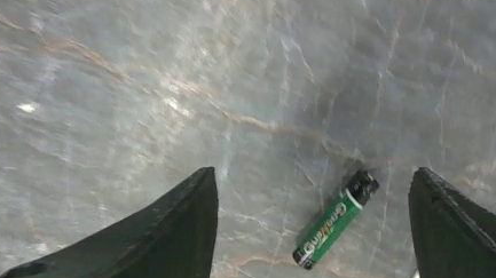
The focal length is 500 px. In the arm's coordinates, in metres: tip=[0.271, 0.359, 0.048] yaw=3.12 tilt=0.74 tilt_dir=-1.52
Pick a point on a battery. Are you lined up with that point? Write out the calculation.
Battery: at (344, 208)
Spot straight below the gripper: (321, 151)
Offset right in the image ~ 0.008 m
Offset up in the image ~ -0.022 m
Image right, in the arm's axes = (cos(yaw), sin(yaw)) = (cos(3.12), sin(3.12)) = (-1.000, 0.022)
Image up, in the arm's axes = (-sin(yaw), cos(yaw)) = (-0.022, -1.000)
Move = offset right * image right + offset up * image up = 0.008 * (-1.000, 0.022) + (-0.022) * (-0.022, -1.000) = (-0.008, 0.022) m
Target = tip + move = (0.271, 0.359) + (-0.008, 0.022) = (0.263, 0.381) m
Distance to move = sqrt((-0.008)**2 + 0.022**2) = 0.023 m
Lined up (within 0.02 m)? 0.023 >= 0.02, so no
